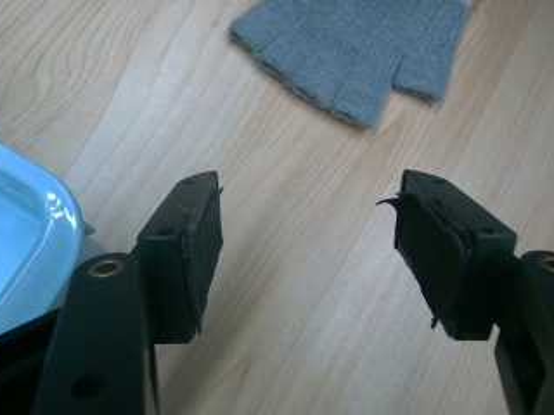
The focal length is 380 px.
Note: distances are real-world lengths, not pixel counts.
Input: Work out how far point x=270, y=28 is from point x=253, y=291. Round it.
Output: 14 cm
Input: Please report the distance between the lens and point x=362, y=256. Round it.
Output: 18 cm
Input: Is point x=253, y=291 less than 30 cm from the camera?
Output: yes
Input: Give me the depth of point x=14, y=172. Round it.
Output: 9 cm
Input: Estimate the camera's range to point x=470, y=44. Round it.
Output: 23 cm
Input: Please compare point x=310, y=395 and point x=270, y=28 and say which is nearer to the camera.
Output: point x=310, y=395
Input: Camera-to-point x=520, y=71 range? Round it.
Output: 22 cm
